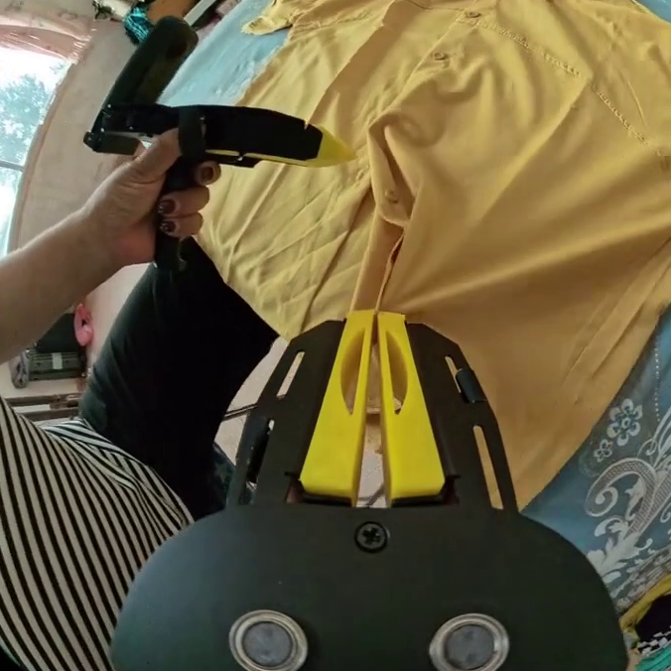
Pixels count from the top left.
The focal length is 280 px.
How far is the shirt near [528, 167] from me, looking through this camera? Roughly is fine. Tell me briefly. Answer: 7 inches, roughly.
How far is the shirt near [528, 167] away from the spot at [283, 428]? Roughly is fine. Tell me briefly. Answer: 11 inches
what is distance of the spot at [127, 344] to the camera
Roughly is fine. Answer in a sentence. Answer: I'd estimate 13 inches.
Taking depth into account, what's the distance between the spot at [316, 366] and the spot at [489, 311]? Roughly is fine. Tell me briefly. Answer: Around 7 inches, point to point.
How far does the spot at [301, 78] lie from the point of view of this shot? Roughly is fine. Tell me briefly. Answer: Around 12 inches.
Given the spot at [554, 218] and the spot at [283, 428], return the one farther from the camera. Answer in a sentence. Answer: The spot at [554, 218], it's more distant.
Guess how far the spot at [316, 366] is from the lens. Roughly is fine. Answer in a sentence. Answer: Its depth is about 4 inches.
checking depth order, the spot at [389, 561] or the spot at [489, 311] nearer the camera? Answer in a sentence. Answer: The closer one is the spot at [389, 561].
